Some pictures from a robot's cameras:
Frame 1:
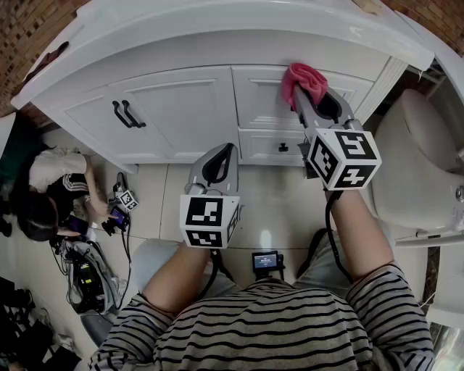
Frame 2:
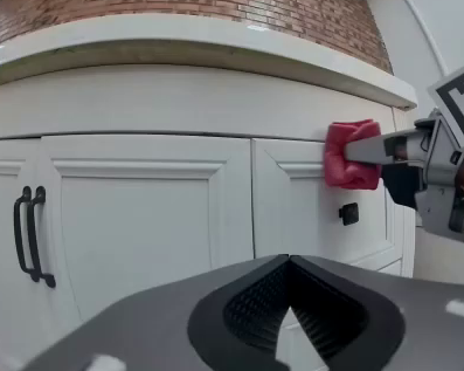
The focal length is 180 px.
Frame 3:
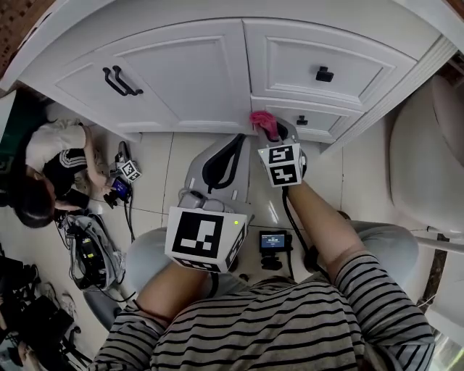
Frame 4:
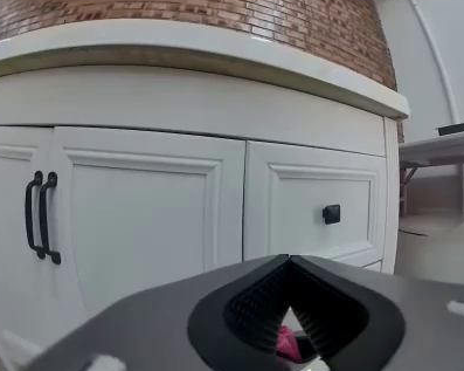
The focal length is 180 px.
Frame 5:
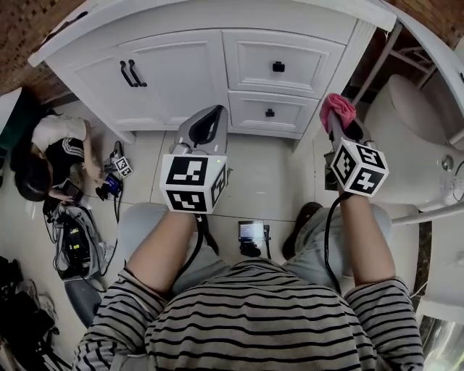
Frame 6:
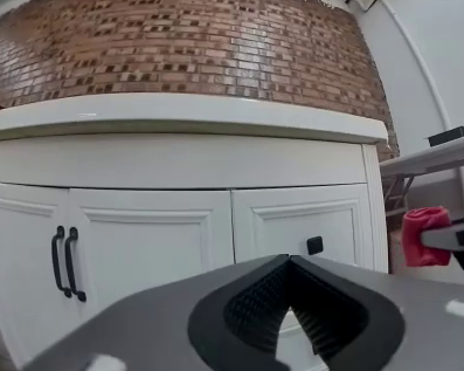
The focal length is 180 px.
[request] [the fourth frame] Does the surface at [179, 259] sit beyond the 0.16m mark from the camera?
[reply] Yes.
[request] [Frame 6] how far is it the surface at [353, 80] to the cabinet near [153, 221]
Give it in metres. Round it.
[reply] 1.39
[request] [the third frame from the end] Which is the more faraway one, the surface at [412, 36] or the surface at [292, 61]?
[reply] surface at [412, 36]
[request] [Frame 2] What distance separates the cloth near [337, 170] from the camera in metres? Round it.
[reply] 0.20
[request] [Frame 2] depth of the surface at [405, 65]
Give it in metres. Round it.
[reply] 0.69
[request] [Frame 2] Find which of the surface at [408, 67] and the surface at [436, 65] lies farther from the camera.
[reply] surface at [408, 67]
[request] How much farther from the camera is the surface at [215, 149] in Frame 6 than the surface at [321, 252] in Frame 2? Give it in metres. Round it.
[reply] 0.08
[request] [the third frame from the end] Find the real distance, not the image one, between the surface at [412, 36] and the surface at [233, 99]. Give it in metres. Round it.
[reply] 1.65
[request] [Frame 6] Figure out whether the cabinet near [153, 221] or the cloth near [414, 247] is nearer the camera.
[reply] cloth
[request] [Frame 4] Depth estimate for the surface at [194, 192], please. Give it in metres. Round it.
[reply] 0.24
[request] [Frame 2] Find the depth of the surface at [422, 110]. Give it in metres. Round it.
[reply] 0.66
